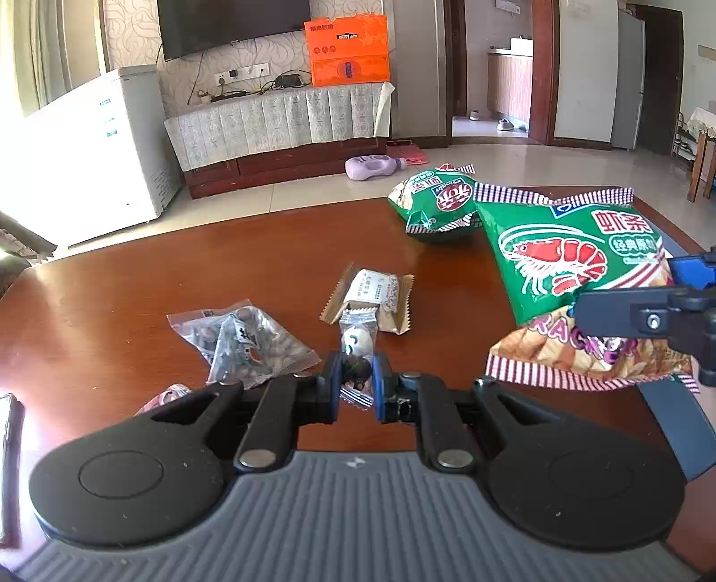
[INFO] the surface at (154, 66) camera range: 1.39 metres
[INFO] tan wrapped snack (x, y): (376, 298)
[INFO] brown table in view: yes
[INFO] deeper object, the surface at (217, 105) vs the surface at (569, 148): the surface at (569, 148)
